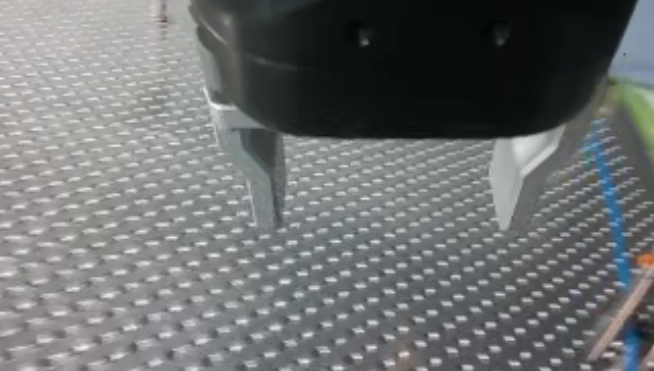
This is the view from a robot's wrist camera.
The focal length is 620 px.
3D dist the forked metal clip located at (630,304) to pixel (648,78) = 72.1 centimetres
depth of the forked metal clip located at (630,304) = 23.6 centimetres
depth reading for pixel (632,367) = 25.2 centimetres
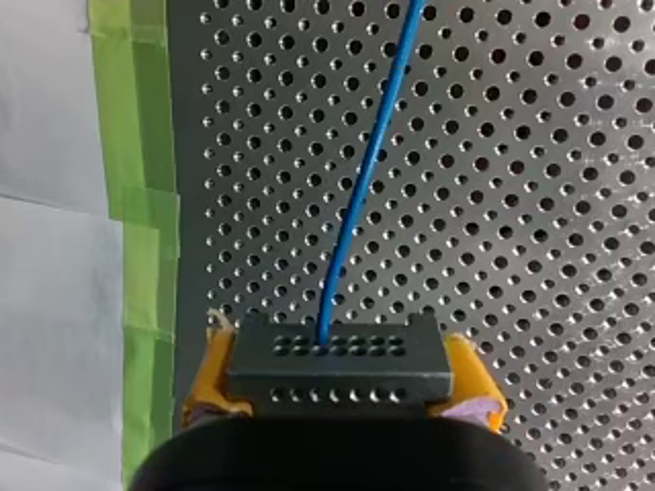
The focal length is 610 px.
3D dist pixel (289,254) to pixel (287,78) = 11.2 centimetres
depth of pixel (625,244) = 36.4 centimetres
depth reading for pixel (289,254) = 41.0 centimetres
